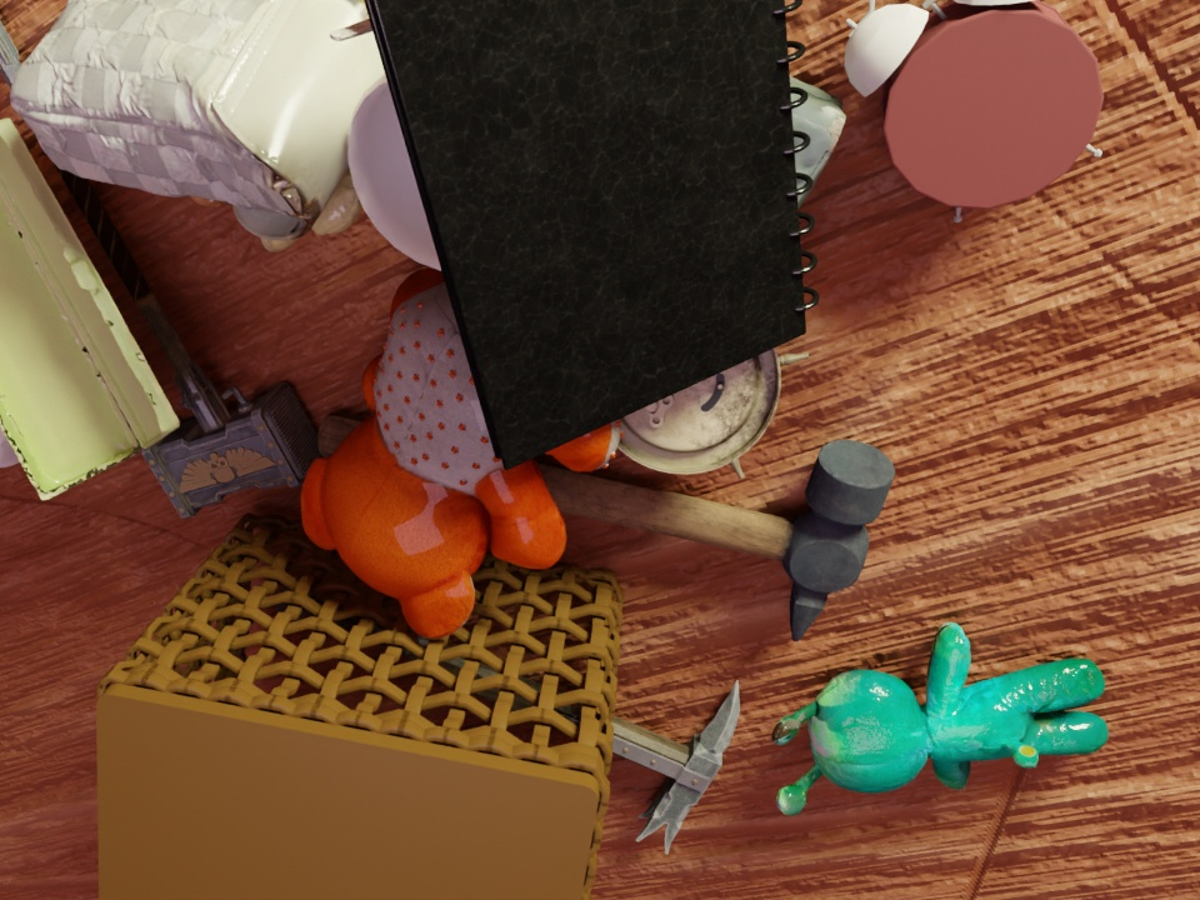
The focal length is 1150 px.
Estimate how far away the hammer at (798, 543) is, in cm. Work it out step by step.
Edges: (320, 449), (894, 478)
Physical span parallel to the image plane ≈ 33.5 cm
Apparent span = sqrt((894 - 320)^2 + (478 - 449)^2) = 575 px
Depth = focal length * physical span / apparent span = 1150 * 33.5 / 575 = 67.0 cm
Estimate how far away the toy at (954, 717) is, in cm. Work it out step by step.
Edges: (772, 734), (1104, 681)
Physical span parallel to the image plane ≈ 19.8 cm
Apparent span = sqrt((1104 - 772)^2 + (734 - 681)^2) = 336 px
Depth = focal length * physical span / apparent span = 1150 * 19.8 / 336 = 67.8 cm
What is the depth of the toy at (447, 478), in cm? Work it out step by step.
Edges: (404, 279), (550, 568)
Physical span parallel to the image plane ≈ 17.1 cm
Apparent span = sqrt((550 - 404)^2 + (568 - 279)^2) = 324 px
Depth = focal length * physical span / apparent span = 1150 * 17.1 / 324 = 60.7 cm
